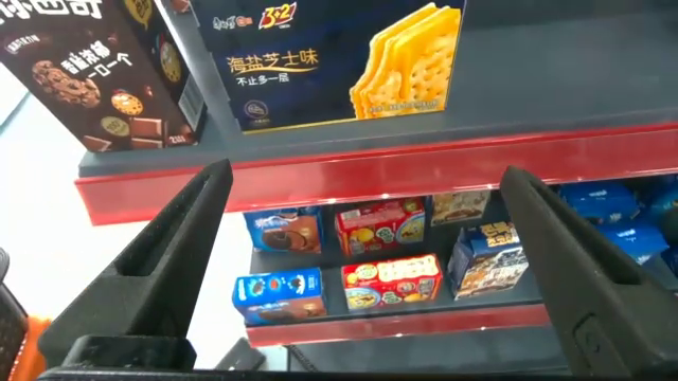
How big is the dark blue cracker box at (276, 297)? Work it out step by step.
Actual span ≈ 13.1 cm
Edges: (233, 302), (322, 292)
Apparent span = √((322 − 233)² + (302 − 292)²) = 90 px
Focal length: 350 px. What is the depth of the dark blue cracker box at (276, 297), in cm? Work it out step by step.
Depth = focal length × actual span ÷ apparent span = 350 × 13.1 ÷ 90 = 50.9 cm
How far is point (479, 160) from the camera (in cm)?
24.8
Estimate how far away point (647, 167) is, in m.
0.255
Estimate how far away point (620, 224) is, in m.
0.506
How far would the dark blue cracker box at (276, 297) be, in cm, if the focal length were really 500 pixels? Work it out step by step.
Depth = focal length × actual span ÷ apparent span = 500 × 13.1 ÷ 90 = 72.8 cm
